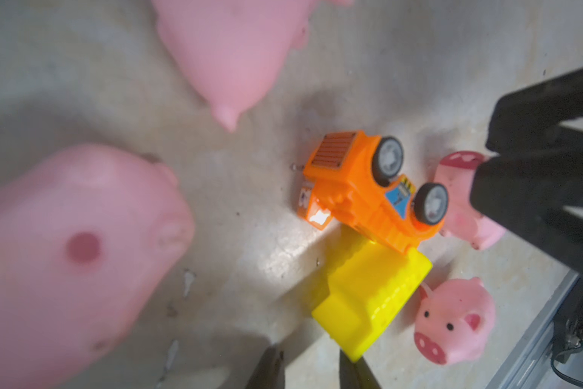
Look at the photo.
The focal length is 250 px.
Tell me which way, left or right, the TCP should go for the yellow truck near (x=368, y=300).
right
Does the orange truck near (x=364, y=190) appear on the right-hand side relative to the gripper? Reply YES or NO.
YES
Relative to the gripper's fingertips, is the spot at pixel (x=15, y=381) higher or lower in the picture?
lower
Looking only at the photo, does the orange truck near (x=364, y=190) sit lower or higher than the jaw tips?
higher
